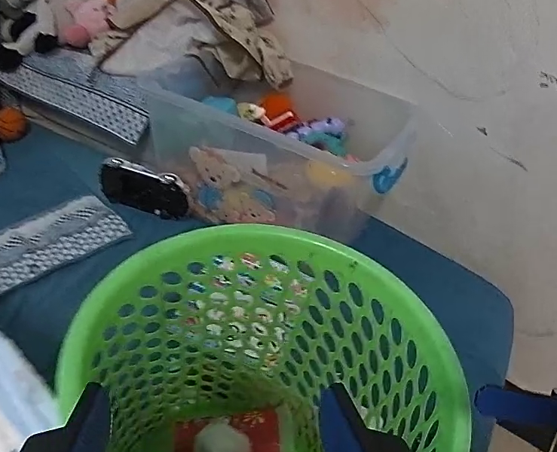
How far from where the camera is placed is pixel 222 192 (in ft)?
2.559

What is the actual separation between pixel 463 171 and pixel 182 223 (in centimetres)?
53.7

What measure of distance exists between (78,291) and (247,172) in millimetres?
327

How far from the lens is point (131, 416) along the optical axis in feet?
1.217

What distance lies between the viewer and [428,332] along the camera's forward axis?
0.332 metres

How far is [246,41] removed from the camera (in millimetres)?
840

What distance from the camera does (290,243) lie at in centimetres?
37.6

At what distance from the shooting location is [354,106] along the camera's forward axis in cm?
87.7

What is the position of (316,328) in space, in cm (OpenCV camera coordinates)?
(3.6, 9.1, 41.0)

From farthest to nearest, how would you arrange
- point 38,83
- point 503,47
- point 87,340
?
point 38,83
point 503,47
point 87,340

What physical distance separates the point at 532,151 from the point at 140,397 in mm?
744

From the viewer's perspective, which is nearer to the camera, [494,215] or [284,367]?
[284,367]

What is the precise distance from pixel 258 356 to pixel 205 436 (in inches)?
4.36

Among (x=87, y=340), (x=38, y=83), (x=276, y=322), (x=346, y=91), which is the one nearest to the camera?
(x=87, y=340)

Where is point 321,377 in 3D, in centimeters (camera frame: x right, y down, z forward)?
(4.4, 14.4, 42.9)

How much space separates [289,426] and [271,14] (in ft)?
2.512

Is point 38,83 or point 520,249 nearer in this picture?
point 520,249

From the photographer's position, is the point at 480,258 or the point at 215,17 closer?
the point at 215,17

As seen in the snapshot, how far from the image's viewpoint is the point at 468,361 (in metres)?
0.698

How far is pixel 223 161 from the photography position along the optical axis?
742 mm

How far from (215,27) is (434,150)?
0.473 metres

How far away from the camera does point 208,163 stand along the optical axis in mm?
764

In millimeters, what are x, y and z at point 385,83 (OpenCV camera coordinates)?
(207, -271, 837)
